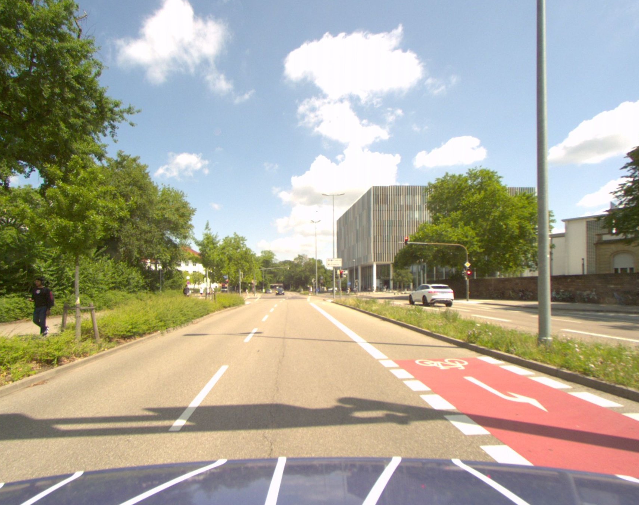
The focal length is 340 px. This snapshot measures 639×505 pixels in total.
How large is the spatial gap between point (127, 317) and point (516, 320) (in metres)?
16.9

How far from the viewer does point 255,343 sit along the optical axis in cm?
959

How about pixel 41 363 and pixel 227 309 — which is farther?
pixel 227 309

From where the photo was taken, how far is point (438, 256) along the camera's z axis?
4147cm

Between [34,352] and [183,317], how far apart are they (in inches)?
289

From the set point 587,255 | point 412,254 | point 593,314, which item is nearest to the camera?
point 593,314

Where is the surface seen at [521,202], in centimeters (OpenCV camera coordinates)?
(2310, -552, 4350)

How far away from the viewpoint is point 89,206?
23.5 feet

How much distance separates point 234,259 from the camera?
211 feet

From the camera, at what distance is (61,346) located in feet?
20.3

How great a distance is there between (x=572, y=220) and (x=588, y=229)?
2.69 m

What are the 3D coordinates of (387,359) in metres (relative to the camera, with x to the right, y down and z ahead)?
(1.45, 2.37, 7.46)

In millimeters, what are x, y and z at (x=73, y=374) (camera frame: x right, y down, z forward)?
(-4848, 2374, 5909)

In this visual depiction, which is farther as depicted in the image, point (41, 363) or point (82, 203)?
point (82, 203)

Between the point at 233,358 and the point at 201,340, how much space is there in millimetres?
3125

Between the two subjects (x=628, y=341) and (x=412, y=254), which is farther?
(x=412, y=254)

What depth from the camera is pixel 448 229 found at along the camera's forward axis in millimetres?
39627

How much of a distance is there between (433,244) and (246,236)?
4244 centimetres

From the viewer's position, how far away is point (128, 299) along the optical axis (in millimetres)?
20954

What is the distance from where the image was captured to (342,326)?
13107 millimetres

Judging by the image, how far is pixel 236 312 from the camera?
2105 centimetres

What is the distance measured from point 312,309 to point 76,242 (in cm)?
1677

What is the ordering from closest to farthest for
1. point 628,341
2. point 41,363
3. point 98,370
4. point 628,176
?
point 41,363 → point 98,370 → point 628,341 → point 628,176
